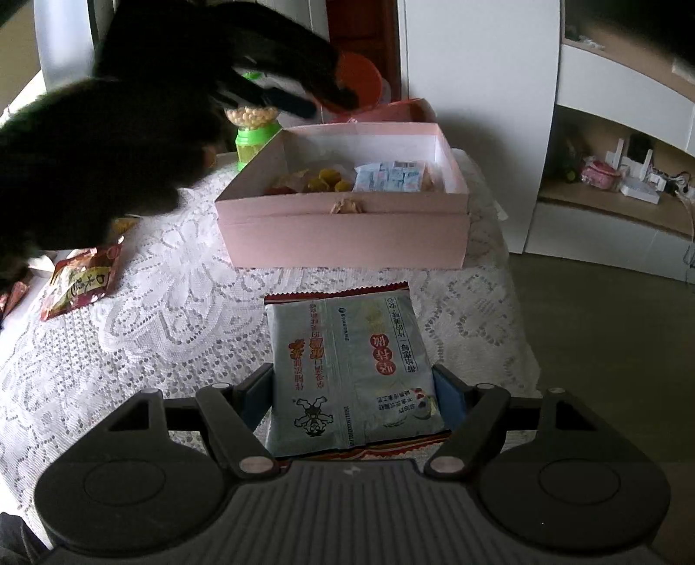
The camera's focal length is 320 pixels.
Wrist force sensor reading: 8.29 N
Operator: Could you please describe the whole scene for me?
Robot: A black gripper is at a packet with printed text and an insect drawing, over a table covered with a white lace cloth. Behind it is an open pink box holding some small items, with other packets and a green-based container nearby. A blurry dark shape fills the upper left, and white cabinets and shelves stand in the background.
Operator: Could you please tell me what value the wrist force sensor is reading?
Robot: The wrist force sensor is reading 8.29 N.
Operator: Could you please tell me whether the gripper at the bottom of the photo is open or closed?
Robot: Partly open, around a packet
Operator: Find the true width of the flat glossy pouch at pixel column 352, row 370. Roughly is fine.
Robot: Roughly 6 cm.
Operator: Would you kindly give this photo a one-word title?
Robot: Packet
